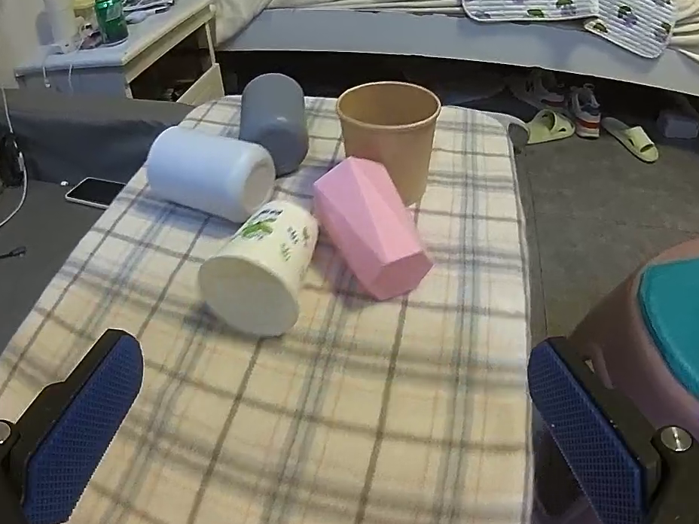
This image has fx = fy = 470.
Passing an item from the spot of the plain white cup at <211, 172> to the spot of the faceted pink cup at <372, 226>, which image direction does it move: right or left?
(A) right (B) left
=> (A) right
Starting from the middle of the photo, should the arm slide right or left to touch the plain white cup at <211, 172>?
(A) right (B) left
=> (B) left
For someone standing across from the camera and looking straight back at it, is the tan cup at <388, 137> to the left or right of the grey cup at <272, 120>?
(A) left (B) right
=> (A) left
